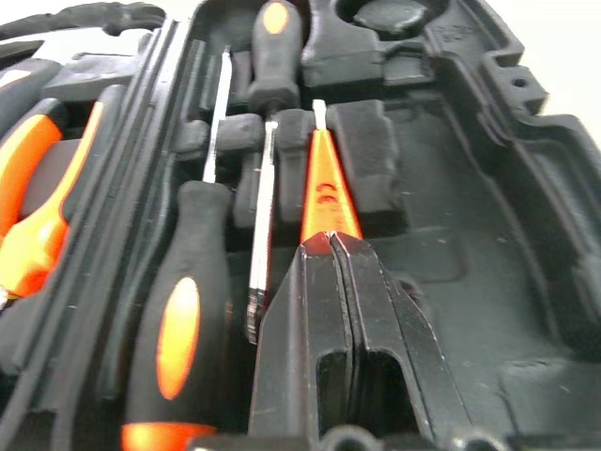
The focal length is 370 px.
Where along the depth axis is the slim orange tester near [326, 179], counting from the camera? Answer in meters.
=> Its depth is about 0.113 m.
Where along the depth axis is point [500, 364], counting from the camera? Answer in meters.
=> Its depth is about 0.092 m.
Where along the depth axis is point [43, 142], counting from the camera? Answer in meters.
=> Its depth is about 0.151 m.
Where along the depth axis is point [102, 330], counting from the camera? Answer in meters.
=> Its depth is about 0.090 m.
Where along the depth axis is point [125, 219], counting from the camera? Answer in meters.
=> Its depth is about 0.108 m.
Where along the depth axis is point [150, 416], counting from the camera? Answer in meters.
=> Its depth is about 0.078 m.
